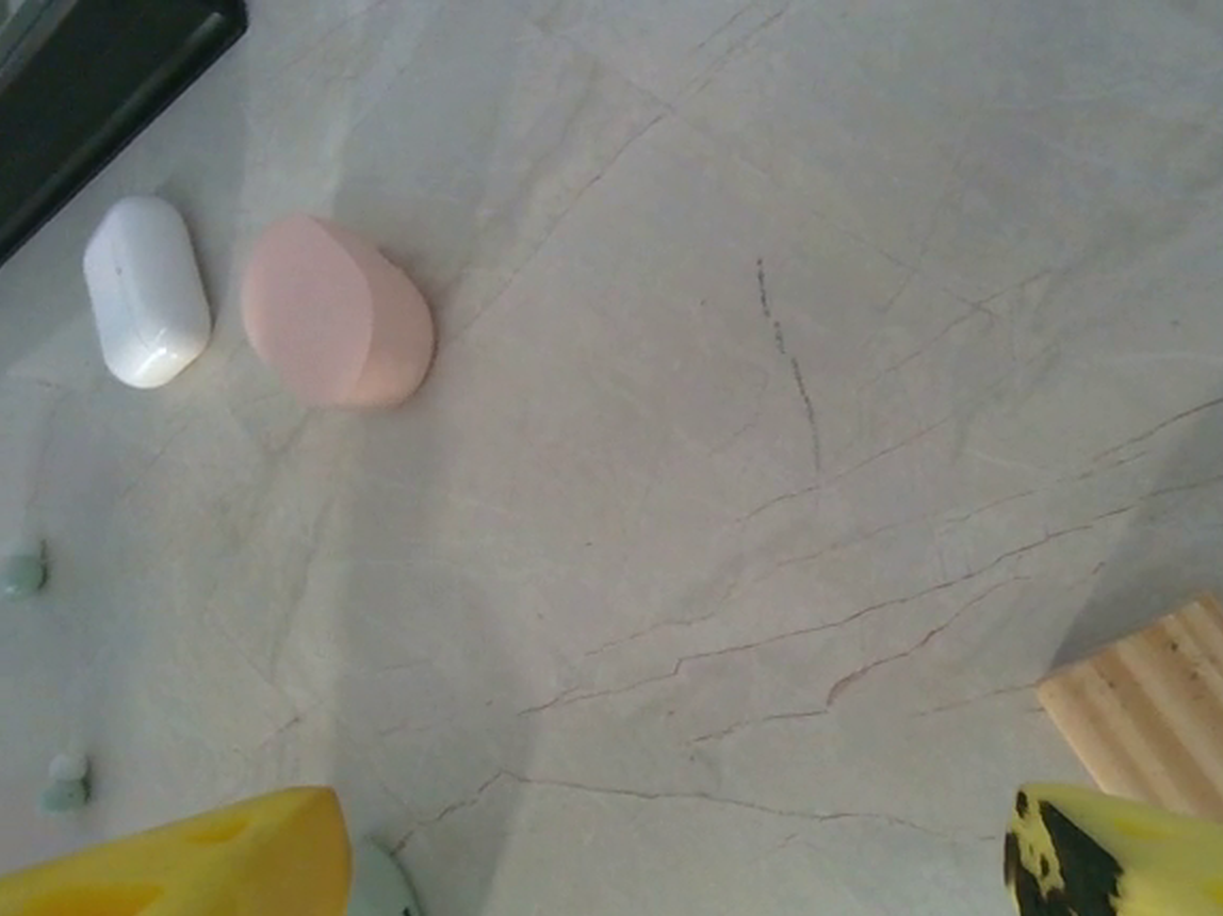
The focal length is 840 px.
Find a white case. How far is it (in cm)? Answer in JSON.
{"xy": [145, 292], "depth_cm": 26.1}
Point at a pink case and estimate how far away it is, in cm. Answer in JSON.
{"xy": [337, 312], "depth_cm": 20.7}
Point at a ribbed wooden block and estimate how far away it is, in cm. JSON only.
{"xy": [1183, 714], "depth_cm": 12.3}
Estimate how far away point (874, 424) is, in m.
0.16
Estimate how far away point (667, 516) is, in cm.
18.6
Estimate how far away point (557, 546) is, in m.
0.20
